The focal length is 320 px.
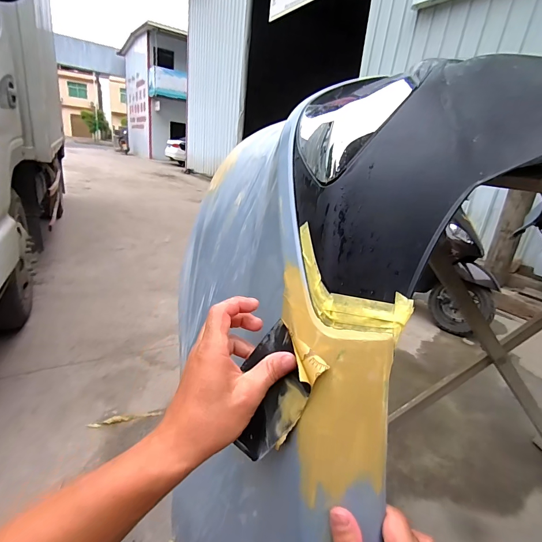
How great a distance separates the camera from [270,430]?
29.0cm

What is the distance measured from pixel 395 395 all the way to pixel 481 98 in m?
1.518

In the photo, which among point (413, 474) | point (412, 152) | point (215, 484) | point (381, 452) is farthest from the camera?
point (413, 474)

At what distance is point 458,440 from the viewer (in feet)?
4.363

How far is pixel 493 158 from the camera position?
30.0cm

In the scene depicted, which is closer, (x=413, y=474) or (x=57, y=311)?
(x=413, y=474)

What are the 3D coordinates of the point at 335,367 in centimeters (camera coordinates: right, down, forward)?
(5.4, 8.1, 27.4)

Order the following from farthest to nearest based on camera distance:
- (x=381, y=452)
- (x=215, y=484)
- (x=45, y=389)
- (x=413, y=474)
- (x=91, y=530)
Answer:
(x=45, y=389)
(x=413, y=474)
(x=215, y=484)
(x=381, y=452)
(x=91, y=530)

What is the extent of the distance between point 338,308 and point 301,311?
0.112 feet

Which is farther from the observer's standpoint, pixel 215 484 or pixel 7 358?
pixel 7 358

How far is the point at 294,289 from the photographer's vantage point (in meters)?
0.307

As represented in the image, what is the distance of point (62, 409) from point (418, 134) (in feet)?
4.437

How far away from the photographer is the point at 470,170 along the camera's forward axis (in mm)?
297

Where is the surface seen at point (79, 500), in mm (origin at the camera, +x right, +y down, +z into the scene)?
(-132, 158, 223)

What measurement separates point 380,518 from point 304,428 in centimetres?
9.4

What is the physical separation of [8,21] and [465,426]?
9.105 ft

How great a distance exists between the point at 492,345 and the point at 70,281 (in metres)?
2.169

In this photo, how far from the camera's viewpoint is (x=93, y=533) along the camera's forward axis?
0.221m

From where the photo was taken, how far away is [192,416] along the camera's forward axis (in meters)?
0.248

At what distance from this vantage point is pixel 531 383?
65.62 inches

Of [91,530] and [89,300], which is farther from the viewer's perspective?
[89,300]

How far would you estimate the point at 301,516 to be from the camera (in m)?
0.285

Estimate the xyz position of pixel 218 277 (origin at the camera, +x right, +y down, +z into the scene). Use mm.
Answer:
(-78, 9, 479)
